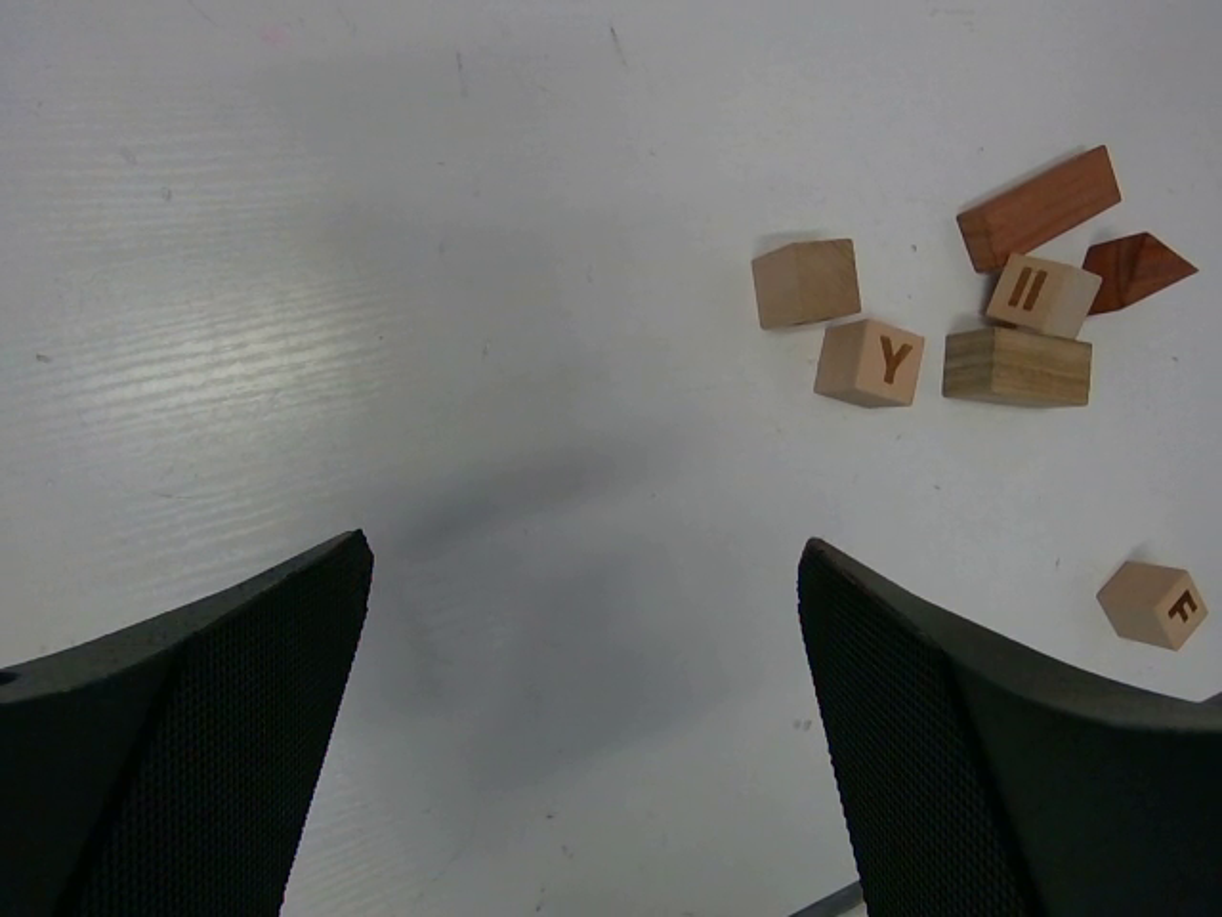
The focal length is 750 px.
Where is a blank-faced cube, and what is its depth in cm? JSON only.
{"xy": [804, 283], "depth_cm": 29.1}
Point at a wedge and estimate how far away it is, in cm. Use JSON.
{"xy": [1138, 270], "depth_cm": 35.1}
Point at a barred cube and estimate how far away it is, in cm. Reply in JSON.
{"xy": [1043, 295], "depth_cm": 33.3}
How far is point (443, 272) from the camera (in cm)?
27.3
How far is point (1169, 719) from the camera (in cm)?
6.4
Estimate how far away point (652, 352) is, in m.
0.301
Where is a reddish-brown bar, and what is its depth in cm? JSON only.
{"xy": [1037, 211], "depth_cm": 34.9}
